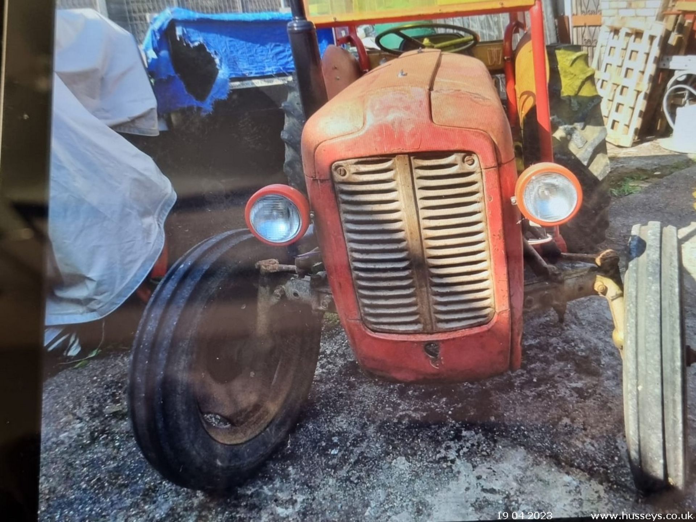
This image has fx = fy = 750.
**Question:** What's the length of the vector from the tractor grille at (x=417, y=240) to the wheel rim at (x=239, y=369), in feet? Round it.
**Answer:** 3

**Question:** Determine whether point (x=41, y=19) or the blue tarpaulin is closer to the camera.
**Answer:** point (x=41, y=19)

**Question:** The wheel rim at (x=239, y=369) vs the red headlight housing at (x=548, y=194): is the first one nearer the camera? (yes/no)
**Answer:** no

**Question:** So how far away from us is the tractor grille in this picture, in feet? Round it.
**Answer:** 7

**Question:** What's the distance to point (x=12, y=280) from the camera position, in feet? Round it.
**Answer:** 5

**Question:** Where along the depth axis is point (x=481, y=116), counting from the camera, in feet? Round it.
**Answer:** 6

